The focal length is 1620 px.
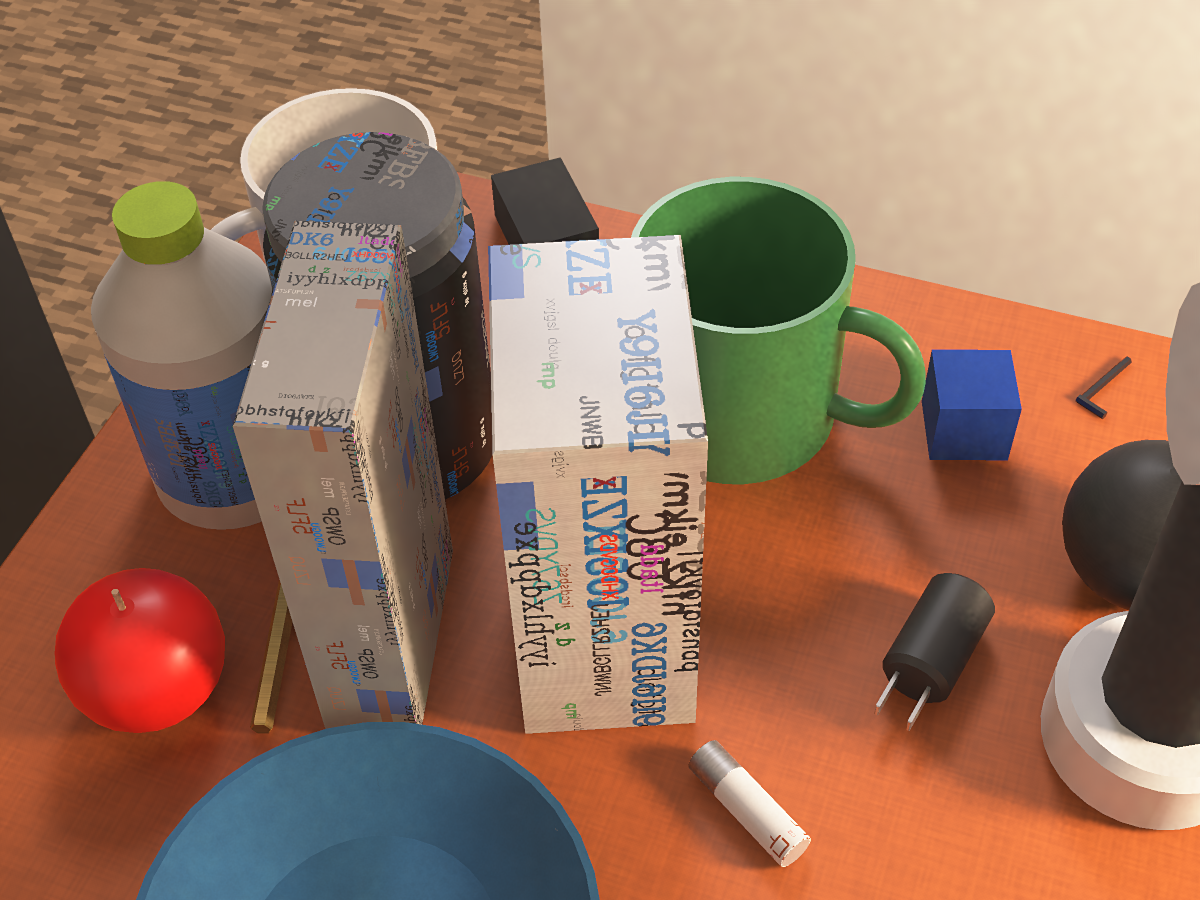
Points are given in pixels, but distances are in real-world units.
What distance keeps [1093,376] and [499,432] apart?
340 millimetres

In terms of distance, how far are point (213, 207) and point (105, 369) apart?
268 millimetres

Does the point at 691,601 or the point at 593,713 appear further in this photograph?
the point at 593,713

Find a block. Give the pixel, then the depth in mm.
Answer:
[970, 404], 662 mm

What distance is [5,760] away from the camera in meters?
0.605

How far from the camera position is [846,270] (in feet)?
2.066

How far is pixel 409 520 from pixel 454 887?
0.129m

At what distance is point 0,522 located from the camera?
3.538ft

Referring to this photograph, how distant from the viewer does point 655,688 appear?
1.925ft

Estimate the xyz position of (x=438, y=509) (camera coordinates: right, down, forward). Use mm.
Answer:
(-62, 23, 621)

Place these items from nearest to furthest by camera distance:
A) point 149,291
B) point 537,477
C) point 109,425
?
1. point 537,477
2. point 149,291
3. point 109,425

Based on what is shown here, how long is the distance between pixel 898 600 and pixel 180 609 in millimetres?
276

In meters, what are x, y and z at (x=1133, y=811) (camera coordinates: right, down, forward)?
(0.187, 0.127, 0.567)

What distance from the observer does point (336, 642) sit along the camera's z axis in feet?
1.827

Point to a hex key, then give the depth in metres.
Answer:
(1099, 386), 0.706 metres

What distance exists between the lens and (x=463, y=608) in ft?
2.111

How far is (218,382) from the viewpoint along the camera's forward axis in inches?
23.87

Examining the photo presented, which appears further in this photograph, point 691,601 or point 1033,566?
point 1033,566

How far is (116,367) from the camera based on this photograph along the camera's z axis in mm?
608
